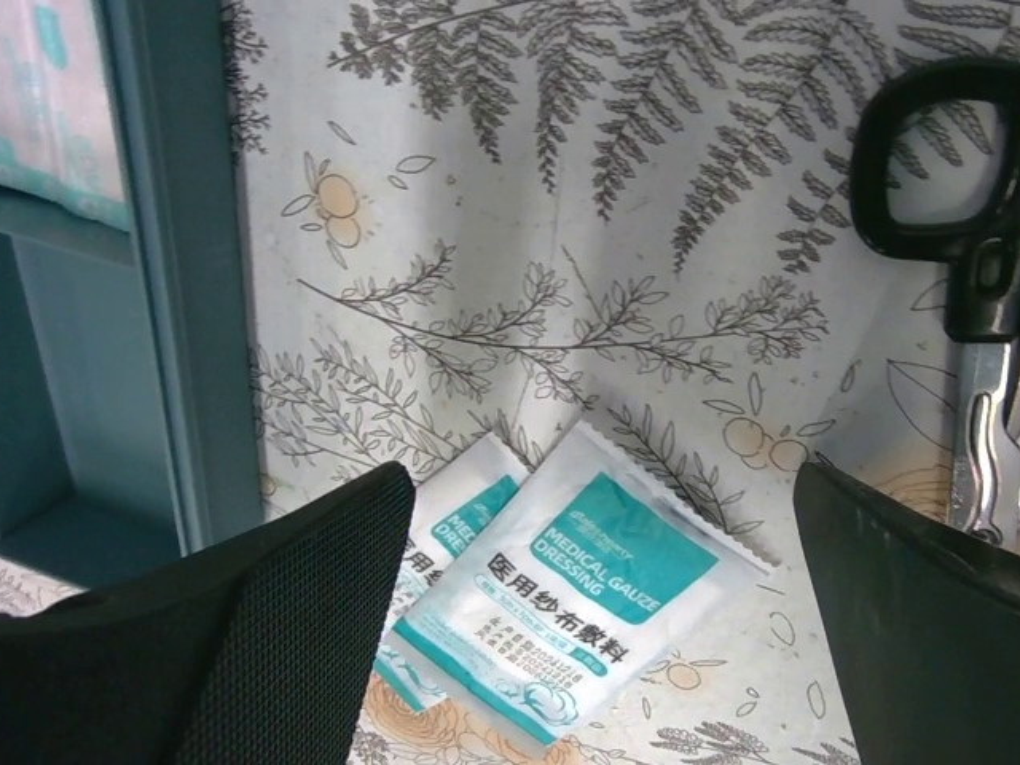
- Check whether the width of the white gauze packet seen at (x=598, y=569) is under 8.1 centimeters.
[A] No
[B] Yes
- [B]
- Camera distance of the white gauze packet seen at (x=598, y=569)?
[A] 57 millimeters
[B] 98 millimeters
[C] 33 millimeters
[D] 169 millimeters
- [D]
